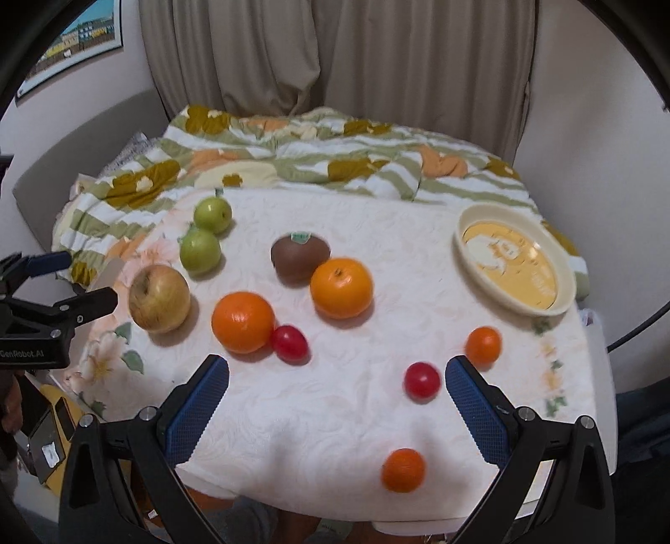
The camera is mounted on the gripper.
- Tell me the distance between the camera and the surface at (344, 208). Use a full sentence.
- The estimated depth of the surface at (344, 208) from the camera is 357 mm.
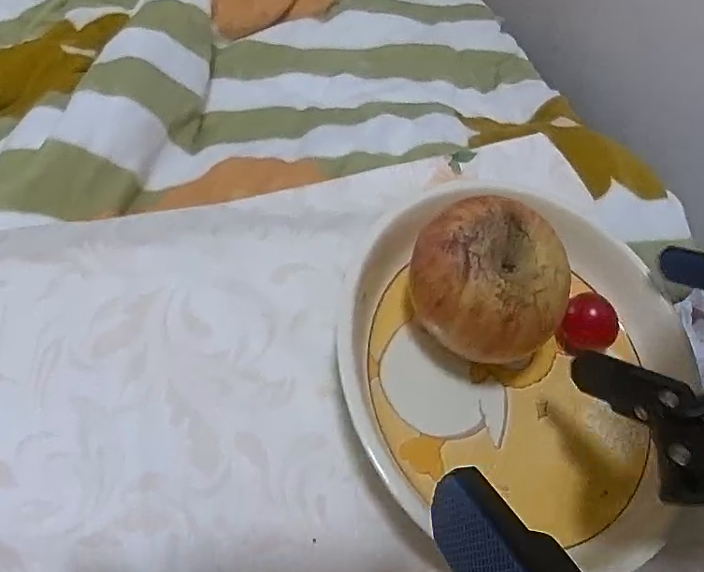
- Tell me the distance between the camera and the surface at (604, 548). Use a full sentence.
- The estimated depth of the surface at (604, 548) from the camera is 216 mm.
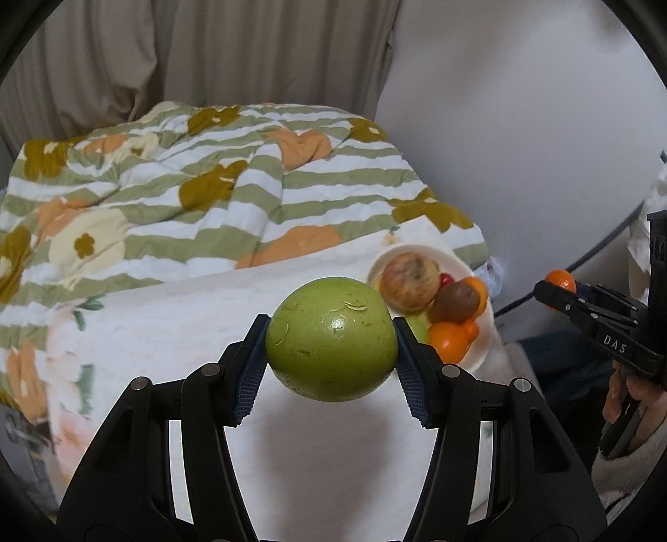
- Tell me the distance between the camera and the surface at (483, 138). Use a full sentence.
- The estimated depth of the surface at (483, 138) from the camera is 703 mm.
